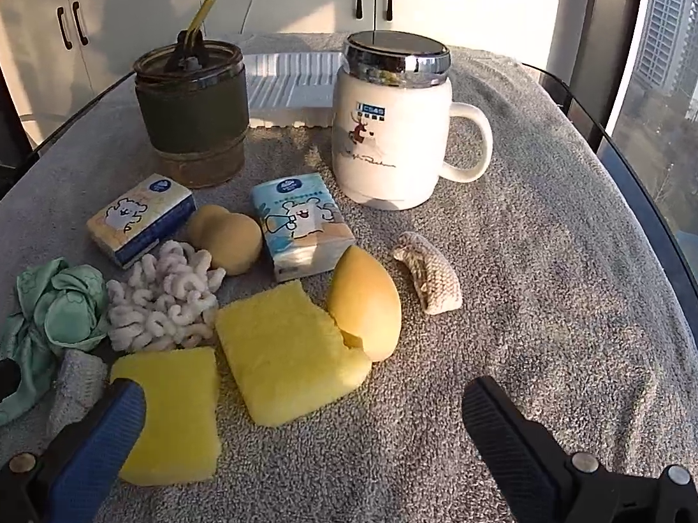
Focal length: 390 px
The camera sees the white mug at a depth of 10 inches.
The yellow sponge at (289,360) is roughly 2 inches across.
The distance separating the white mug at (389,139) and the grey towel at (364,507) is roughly 9 inches.
